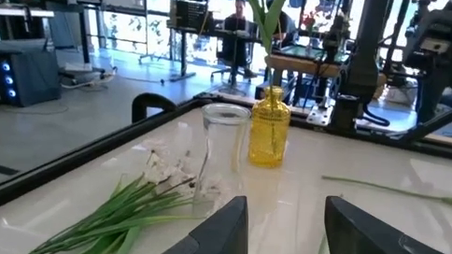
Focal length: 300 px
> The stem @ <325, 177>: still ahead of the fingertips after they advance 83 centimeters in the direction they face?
no
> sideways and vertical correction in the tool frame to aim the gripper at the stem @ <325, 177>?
9.8 centimeters to the right, then 14.3 centimeters down
